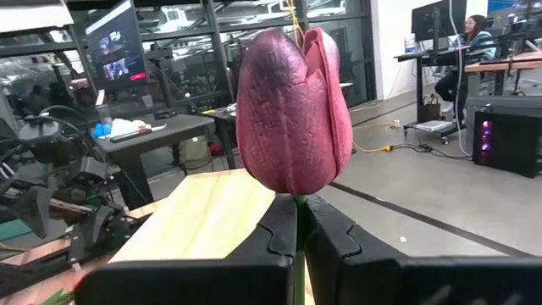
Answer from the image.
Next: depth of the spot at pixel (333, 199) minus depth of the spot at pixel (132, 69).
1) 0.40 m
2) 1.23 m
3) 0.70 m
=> 2)
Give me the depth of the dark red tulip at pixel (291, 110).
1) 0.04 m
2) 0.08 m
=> 2)
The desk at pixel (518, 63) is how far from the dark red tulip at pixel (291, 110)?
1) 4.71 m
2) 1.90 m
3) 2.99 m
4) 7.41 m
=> 3)
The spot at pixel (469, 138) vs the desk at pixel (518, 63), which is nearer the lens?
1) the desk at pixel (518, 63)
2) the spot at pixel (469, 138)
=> 1)
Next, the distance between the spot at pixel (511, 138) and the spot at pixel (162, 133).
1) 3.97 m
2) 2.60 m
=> 2)
